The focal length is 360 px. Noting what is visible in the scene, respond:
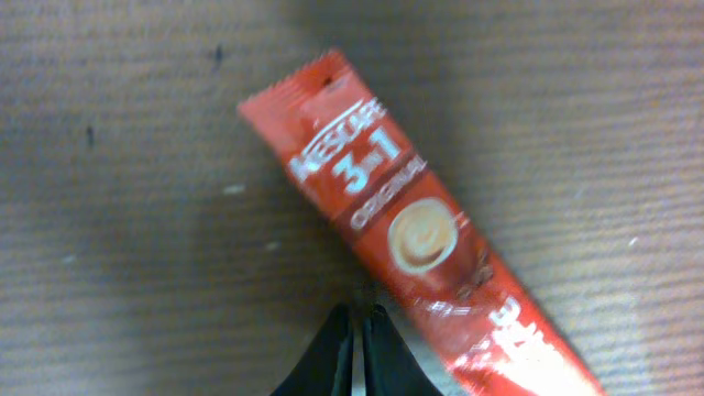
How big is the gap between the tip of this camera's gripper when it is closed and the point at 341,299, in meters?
0.007

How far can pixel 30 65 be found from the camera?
8.8 cm

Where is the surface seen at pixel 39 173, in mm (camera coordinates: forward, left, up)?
(89, 79, 6)

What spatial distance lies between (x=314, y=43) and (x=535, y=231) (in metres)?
0.082

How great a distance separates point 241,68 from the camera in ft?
0.310

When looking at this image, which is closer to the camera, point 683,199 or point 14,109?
point 14,109

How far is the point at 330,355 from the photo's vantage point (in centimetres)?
7.0

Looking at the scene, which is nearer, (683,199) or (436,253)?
(436,253)

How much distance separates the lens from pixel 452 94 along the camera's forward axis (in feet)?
0.332

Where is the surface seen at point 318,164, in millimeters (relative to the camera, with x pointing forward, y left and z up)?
(81, 8, 8)

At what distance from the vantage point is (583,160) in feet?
0.346

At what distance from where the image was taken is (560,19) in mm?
105

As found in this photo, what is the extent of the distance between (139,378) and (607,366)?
13.3cm

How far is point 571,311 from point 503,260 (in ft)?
0.088

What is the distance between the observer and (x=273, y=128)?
0.272 ft

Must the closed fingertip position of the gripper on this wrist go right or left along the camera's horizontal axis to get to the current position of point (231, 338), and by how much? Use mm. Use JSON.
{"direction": "left", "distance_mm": 32}

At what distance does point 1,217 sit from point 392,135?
9.9cm

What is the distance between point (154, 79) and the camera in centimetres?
9.2

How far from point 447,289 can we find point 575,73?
0.077 metres

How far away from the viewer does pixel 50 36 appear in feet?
0.292

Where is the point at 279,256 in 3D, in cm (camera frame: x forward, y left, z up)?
(9.6, 2.0, -1.6)

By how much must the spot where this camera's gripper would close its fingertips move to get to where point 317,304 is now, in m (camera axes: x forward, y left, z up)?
(0.002, 0.009, 0.005)

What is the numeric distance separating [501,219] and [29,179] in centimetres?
12.5
